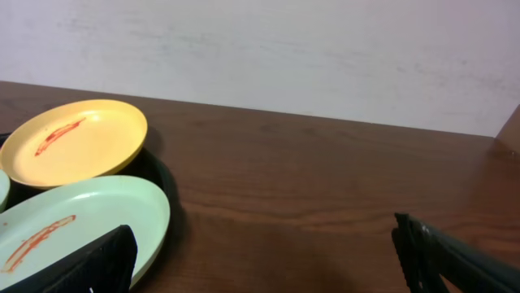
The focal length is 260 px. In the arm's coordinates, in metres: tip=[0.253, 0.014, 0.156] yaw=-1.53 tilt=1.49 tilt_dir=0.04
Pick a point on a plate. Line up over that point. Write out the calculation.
Plate: at (62, 219)
Spot straight below the gripper: below the picture
Gap right in the picture ≈ -0.198 m
Gap up in the picture ≈ 0.138 m
Picture right, in the arm's axes = (cos(yaw), sin(yaw)) = (cos(-1.53), sin(-1.53)) = (0.041, -0.999)
Picture up, in the arm's axes = (-sin(yaw), cos(yaw)) = (0.999, 0.041)
Move = gap right × picture right + gap up × picture up = -0.198 × (0.041, -0.999) + 0.138 × (0.999, 0.041) = (0.130, 0.203) m
New position = tip + move = (0.253, 0.014) + (0.130, 0.203) = (0.383, 0.217) m
Distance to move = √(0.130² + 0.203²) = 0.241 m
Lined up before moving (within 0.02 m)? 0.241 ≥ 0.02, so no
